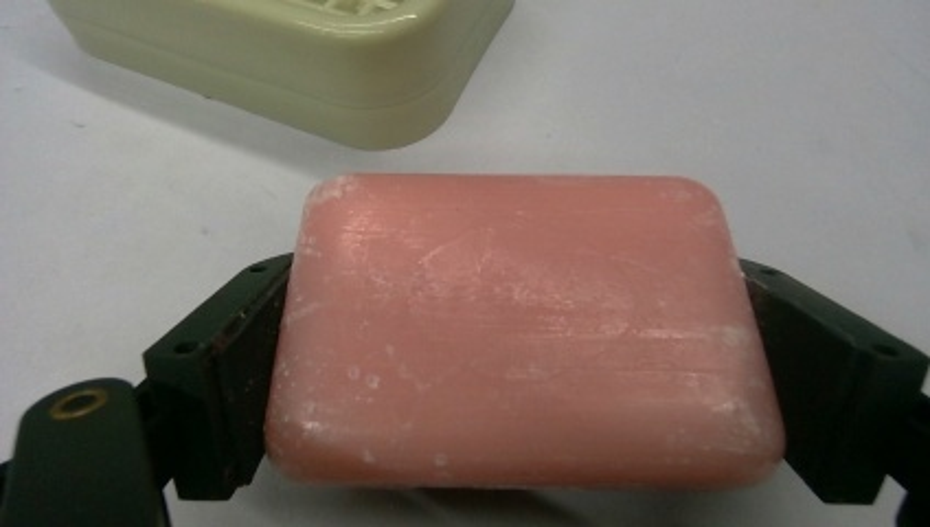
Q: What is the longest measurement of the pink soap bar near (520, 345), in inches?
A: 2.6 in
